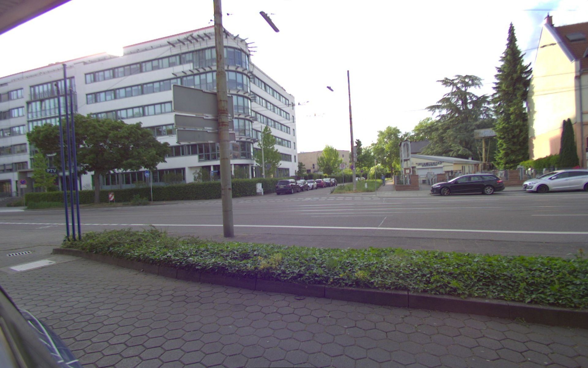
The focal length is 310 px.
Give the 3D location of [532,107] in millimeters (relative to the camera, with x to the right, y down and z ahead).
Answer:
(28685, -8606, 36093)

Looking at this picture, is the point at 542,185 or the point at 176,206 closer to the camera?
the point at 542,185

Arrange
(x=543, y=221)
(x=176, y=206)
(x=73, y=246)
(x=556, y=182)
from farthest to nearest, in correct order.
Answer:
(x=176, y=206) > (x=556, y=182) > (x=543, y=221) > (x=73, y=246)

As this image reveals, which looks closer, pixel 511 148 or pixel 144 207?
pixel 144 207

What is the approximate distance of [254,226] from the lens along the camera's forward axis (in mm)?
12053

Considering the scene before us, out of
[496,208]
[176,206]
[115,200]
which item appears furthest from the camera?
[115,200]

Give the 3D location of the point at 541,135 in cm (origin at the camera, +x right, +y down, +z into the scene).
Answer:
(2788, -512, 3373)

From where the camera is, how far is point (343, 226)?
11.1 metres

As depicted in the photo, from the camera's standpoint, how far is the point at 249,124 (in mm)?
43351

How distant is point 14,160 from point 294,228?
64.8 metres

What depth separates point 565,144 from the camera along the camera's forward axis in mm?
26448

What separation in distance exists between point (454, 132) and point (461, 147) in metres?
5.91

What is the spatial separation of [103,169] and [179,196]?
797 cm

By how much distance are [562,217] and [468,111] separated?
72610 mm

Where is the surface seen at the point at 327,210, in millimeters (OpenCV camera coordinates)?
(2032, 1425, 16320)

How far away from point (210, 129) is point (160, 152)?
26280mm

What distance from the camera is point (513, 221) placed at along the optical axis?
10055 millimetres

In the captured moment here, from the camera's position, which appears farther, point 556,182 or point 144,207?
point 144,207

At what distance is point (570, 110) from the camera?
2754cm

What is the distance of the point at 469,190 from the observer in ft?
73.9

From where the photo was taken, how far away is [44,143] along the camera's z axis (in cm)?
3338

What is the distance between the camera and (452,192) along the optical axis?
23036 millimetres

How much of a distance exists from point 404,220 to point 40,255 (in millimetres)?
11371
